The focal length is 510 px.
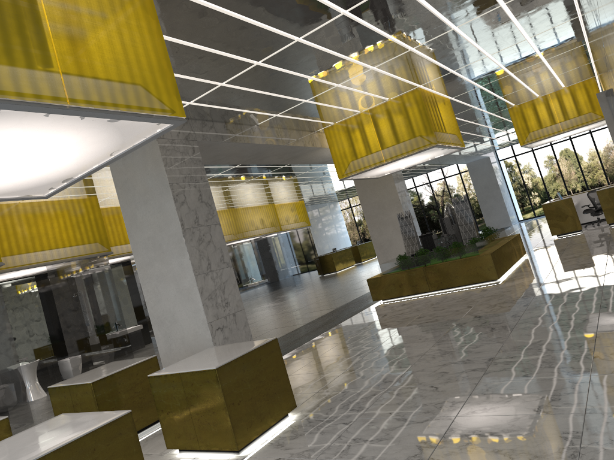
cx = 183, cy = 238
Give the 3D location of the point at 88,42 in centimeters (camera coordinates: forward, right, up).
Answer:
(522, -95, 199)

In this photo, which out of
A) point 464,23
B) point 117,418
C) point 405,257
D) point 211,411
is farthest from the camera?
point 405,257

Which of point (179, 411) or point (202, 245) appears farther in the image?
point (202, 245)

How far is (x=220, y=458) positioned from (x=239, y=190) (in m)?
19.3

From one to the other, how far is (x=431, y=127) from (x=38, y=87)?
43.1 ft

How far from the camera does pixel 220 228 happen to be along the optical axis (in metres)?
11.6

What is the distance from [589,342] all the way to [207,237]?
6.70m

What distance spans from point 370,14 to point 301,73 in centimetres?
216

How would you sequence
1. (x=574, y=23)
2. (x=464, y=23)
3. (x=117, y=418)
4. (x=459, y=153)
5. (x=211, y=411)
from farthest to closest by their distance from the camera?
(x=459, y=153) > (x=574, y=23) > (x=464, y=23) > (x=211, y=411) > (x=117, y=418)

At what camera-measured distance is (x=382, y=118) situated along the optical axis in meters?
15.4

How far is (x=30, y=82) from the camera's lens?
179 inches

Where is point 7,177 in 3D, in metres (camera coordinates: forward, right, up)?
(6.47, -2.21, 0.76)

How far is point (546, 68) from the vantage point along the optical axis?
1664cm

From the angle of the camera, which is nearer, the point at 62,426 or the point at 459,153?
the point at 62,426

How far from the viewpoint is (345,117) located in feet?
52.1

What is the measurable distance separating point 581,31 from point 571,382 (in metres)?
11.9

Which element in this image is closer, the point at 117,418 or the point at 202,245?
the point at 117,418

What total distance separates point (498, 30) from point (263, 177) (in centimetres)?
1215

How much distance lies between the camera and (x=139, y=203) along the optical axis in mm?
11340

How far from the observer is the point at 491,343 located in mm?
8410

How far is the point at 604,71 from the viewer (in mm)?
8472

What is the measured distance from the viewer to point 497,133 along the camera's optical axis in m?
30.3

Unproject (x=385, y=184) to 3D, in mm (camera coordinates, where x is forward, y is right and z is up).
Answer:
(21327, 8451, 2212)
